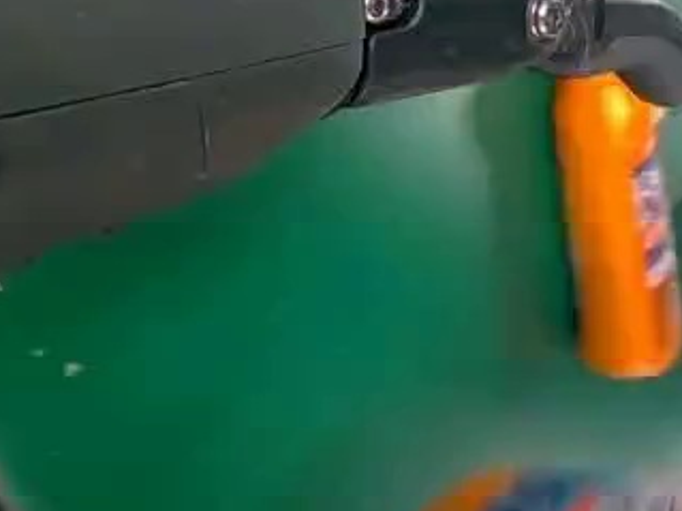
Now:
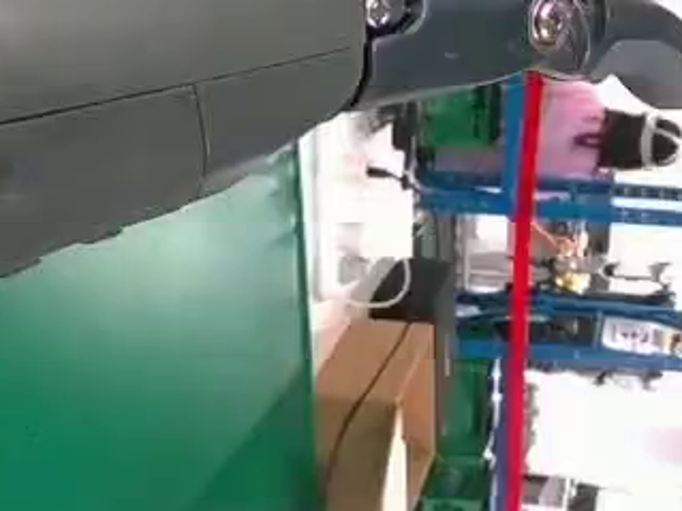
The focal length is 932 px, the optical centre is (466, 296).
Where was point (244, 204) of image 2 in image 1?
out of view
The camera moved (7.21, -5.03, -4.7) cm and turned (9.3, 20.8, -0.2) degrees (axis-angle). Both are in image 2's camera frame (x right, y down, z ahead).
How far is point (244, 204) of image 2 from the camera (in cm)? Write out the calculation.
Match in image 1: out of view, so can't triangulate
Depth by eye ≈ 90.3 cm
